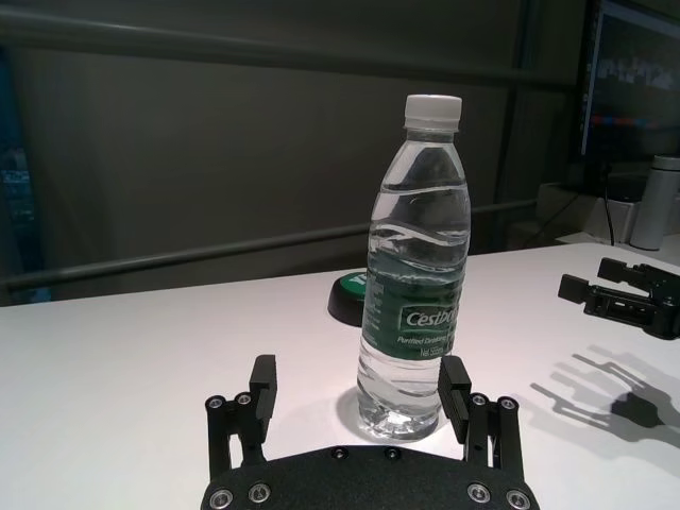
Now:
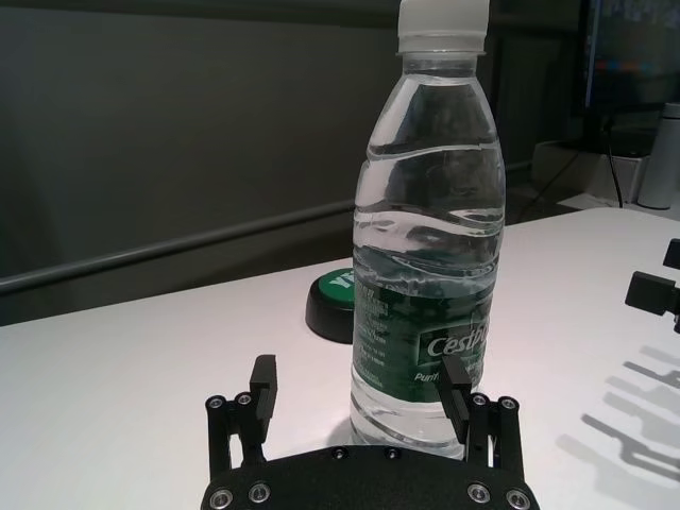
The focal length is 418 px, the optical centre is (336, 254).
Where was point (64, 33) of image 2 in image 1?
[142, 71]
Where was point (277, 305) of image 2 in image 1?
[306, 298]
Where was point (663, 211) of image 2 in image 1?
[651, 252]
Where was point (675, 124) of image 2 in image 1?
[663, 175]
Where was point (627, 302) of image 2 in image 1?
[559, 295]
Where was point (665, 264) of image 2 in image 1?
[598, 275]
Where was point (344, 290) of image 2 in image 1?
[360, 286]
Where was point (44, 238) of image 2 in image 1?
[104, 238]
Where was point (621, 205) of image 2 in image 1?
[612, 243]
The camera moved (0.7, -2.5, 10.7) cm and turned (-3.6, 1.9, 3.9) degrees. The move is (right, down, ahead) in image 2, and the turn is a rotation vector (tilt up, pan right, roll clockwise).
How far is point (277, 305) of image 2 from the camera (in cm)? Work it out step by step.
In image 1: (306, 298)
Lens distortion: small
Corrected for the turn = (306, 298) rotated by (3.6, -1.9, -3.9) degrees = (294, 274)
Disparity in y = 274 - 305 = -31 px
Pixels from centre = 274 - 254 = 20 px
Depth = (focal length · move down - pixels from centre · move ahead) / disparity = (418 · (-2.5) - 20 · 10.7) / (-31) = (-1045 - 214) / (-31) = -1259 / (-31) = 40.6 cm
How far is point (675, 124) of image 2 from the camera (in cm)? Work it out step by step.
In image 1: (663, 175)
Lens distortion: small
Corrected for the turn = (663, 175) rotated by (3.6, -1.9, -3.9) degrees = (639, 128)
Disparity in x = 639 - 675 = -36 px
Pixels from centre = 639 - 336 = 303 px
Depth = (focal length · move right - pixels from centre · move ahead) / disparity = (418 · 0.7 - 303 · 10.7) / (-36) = (292.6 - 3242.1) / (-36) = -2949.5 / (-36) = 81.9 cm
